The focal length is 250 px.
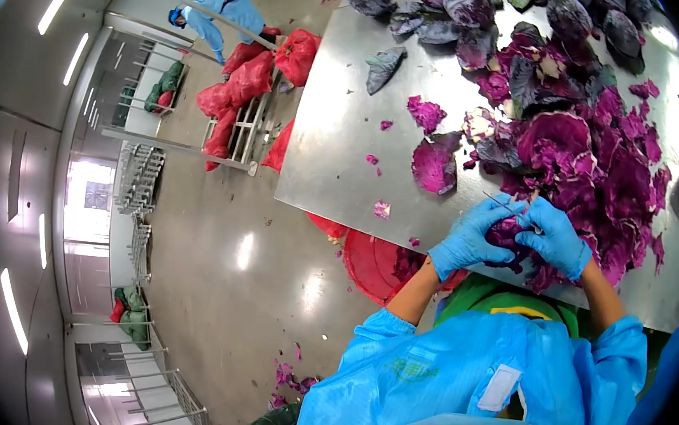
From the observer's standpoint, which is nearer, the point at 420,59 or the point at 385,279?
the point at 420,59

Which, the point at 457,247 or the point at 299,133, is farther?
the point at 299,133

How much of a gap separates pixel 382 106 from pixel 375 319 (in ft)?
1.618

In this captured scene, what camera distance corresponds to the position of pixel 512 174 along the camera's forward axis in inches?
15.88

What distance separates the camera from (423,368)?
0.750 feet

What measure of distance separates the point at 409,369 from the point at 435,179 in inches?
14.98

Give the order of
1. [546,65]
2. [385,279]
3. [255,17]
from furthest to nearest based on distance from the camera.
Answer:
[255,17] > [385,279] > [546,65]

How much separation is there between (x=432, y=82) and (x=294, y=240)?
59.75 inches

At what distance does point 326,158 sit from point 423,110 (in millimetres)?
298

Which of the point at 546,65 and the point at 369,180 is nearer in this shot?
the point at 546,65

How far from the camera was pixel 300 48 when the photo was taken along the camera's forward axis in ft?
4.042

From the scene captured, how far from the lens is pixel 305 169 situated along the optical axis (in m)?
0.737

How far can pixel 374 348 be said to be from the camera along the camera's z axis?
315 mm

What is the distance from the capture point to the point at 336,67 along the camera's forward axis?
70.6 centimetres

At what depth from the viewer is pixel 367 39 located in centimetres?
64.4

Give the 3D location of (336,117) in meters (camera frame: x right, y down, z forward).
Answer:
(-0.008, -0.269, 0.683)

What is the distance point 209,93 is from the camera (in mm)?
2400

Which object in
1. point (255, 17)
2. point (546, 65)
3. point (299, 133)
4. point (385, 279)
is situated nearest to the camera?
point (546, 65)

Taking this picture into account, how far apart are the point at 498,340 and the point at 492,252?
0.154m

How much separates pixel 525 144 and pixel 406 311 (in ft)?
1.165

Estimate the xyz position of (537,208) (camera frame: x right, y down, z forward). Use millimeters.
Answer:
(282, -3, 280)

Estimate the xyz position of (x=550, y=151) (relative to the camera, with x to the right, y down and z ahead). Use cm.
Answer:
(38.4, -10.5, 33.1)

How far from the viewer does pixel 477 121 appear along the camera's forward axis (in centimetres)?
44.7
